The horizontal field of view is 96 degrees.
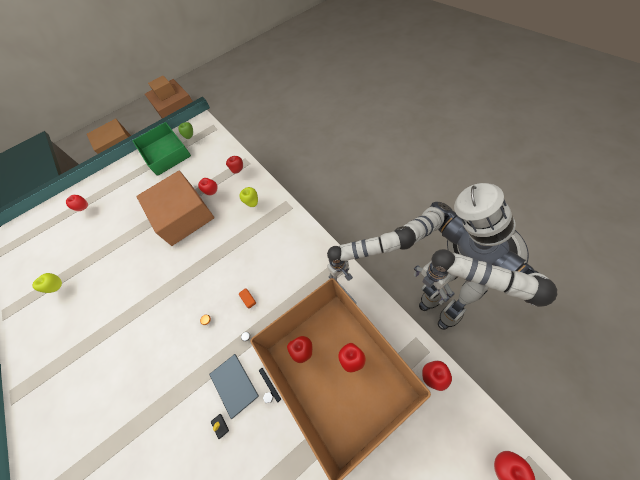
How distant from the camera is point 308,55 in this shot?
4043 millimetres

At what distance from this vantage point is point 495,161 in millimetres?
2639

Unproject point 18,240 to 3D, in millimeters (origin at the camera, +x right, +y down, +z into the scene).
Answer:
(-2012, 3, 1912)

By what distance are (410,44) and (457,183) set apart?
2425 mm

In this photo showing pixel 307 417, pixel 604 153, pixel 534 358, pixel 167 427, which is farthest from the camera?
pixel 604 153

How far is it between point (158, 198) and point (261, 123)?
2091mm

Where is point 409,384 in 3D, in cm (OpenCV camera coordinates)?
(36.2, 58.5, 116.0)

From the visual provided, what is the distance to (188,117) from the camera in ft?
7.583

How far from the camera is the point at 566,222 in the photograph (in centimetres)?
224.2

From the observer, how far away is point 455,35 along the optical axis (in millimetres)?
3761

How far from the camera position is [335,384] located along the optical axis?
1.200 m

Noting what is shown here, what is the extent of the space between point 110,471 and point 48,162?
2744 mm

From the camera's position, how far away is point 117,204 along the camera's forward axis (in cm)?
195.2

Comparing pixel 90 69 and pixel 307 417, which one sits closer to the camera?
pixel 307 417

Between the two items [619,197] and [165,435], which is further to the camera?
[619,197]

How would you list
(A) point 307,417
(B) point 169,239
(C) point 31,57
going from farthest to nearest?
(C) point 31,57 > (B) point 169,239 > (A) point 307,417

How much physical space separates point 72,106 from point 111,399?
4.144 m

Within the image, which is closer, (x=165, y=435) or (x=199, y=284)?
(x=165, y=435)

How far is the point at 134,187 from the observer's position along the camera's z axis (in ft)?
6.606

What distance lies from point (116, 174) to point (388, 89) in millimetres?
2948

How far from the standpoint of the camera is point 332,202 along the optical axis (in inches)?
105.31

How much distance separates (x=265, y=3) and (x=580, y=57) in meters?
4.186

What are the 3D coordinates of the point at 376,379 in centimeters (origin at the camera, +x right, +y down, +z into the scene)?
(23.4, 57.8, 118.8)
